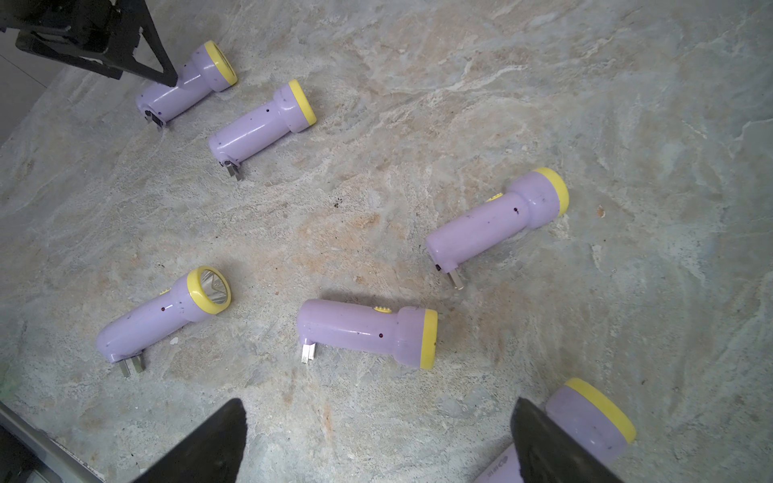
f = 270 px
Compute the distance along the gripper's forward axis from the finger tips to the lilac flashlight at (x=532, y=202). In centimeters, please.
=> Around 16.7 cm
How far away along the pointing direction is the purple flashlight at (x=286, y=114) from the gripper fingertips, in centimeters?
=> Around 27.9 cm
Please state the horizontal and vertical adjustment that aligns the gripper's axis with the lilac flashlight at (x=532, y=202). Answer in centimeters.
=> Right by 13.5 cm; up by 2.2 cm
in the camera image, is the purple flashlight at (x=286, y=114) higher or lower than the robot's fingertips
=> Higher
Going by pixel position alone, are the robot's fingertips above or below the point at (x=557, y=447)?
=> Above
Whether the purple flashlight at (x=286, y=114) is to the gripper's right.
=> No
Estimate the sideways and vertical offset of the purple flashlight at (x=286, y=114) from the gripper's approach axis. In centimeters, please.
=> Left by 10.4 cm; up by 8.5 cm
